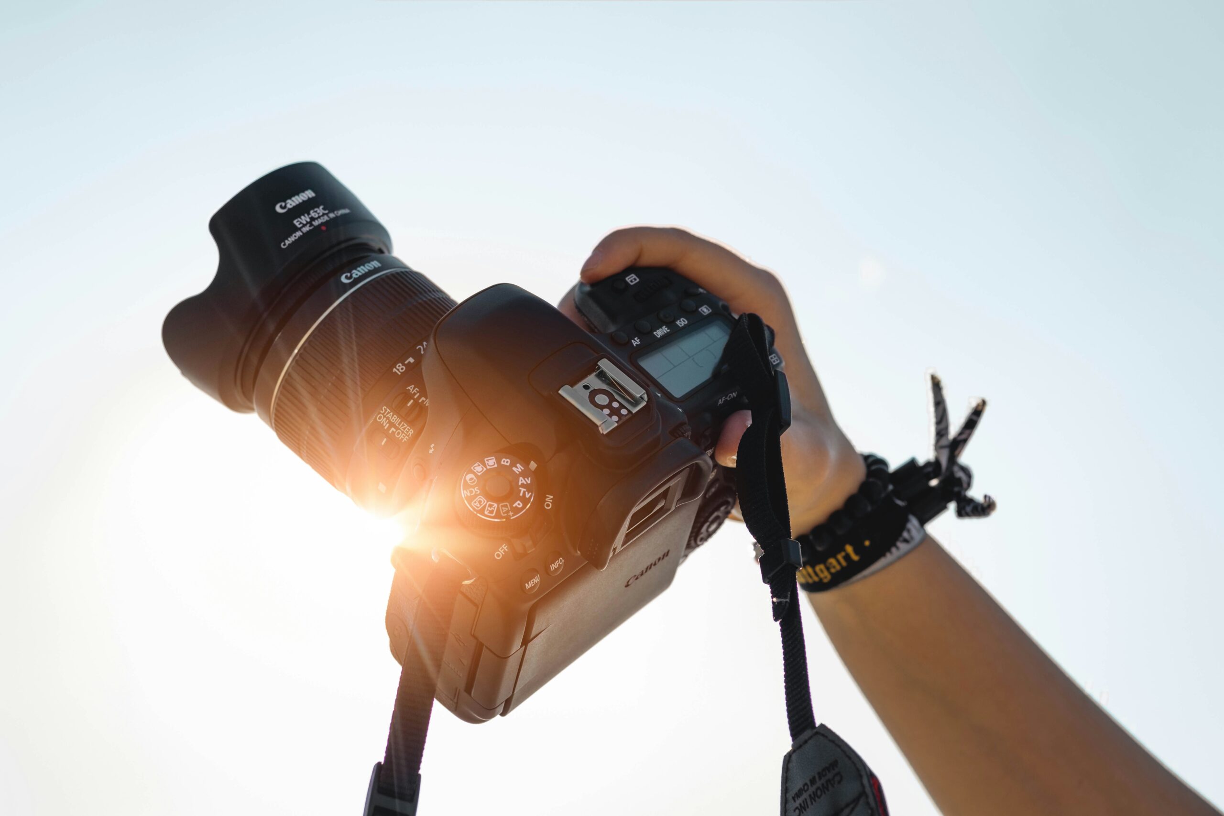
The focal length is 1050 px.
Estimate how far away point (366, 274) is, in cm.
35.5
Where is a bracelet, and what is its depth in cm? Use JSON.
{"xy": [859, 534], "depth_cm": 37.9}
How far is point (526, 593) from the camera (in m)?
0.250
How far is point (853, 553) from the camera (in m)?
0.380
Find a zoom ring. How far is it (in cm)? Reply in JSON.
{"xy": [350, 364], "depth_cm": 33.6}
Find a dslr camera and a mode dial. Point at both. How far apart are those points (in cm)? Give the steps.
Dslr camera: pixel (476, 422), depth ≈ 26.4 cm
Mode dial: pixel (497, 495), depth ≈ 24.6 cm
Difference in the image plane ≈ 1.8 cm
Depth difference = 26.4 - 24.6 = 1.8 cm
Straight-line distance = sqrt(difference in the image plane^2 + depth difference^2) = sqrt(1.8^2 + 1.8^2) = 2.5 cm
